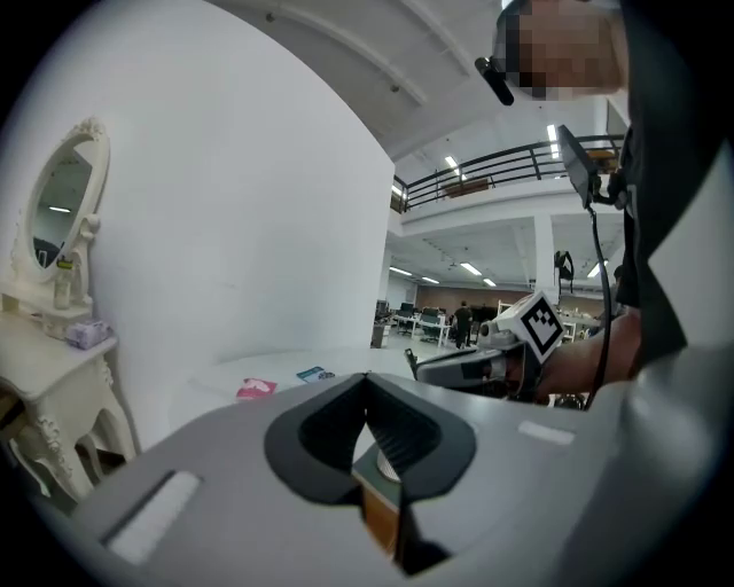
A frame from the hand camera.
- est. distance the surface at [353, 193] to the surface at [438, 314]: 5407 millimeters.
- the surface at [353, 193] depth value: 911 millimeters.
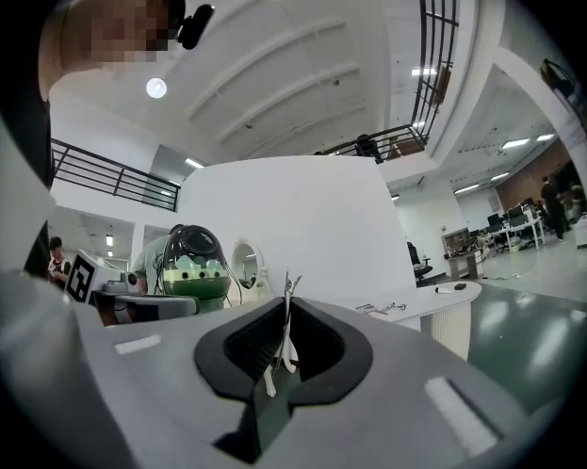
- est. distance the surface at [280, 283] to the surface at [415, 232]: 3883 millimeters.
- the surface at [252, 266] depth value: 1744 millimeters.
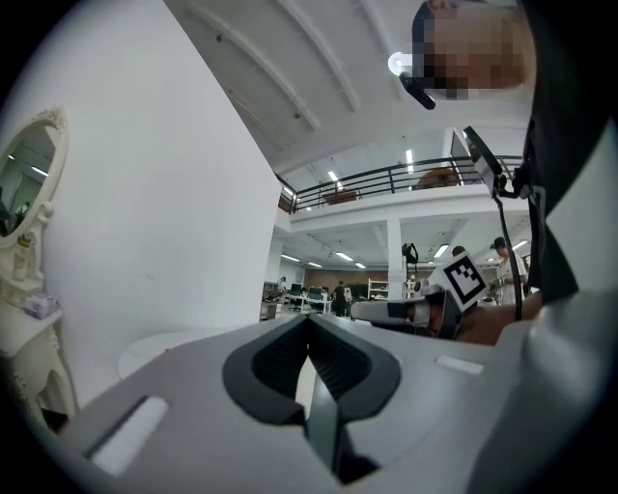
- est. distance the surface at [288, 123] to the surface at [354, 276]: 6468 millimeters.
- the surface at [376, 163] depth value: 5200 millimeters.
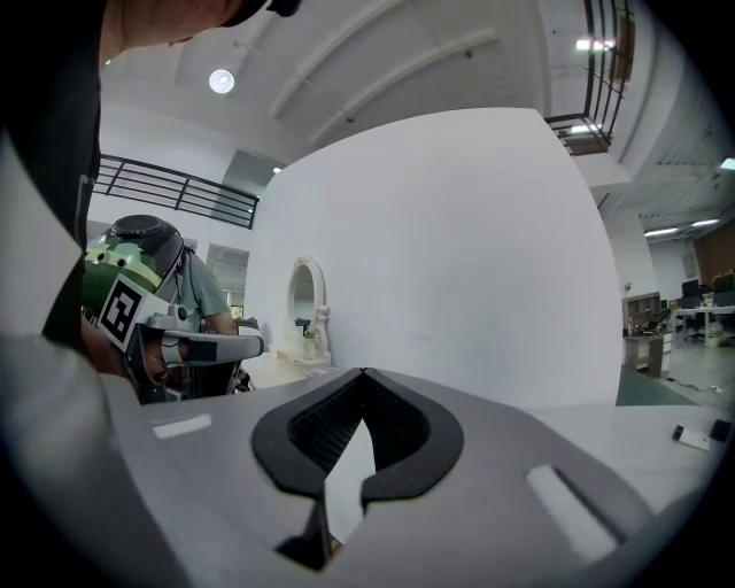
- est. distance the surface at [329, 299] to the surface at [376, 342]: 470 millimeters.
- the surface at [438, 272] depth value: 710 millimeters.
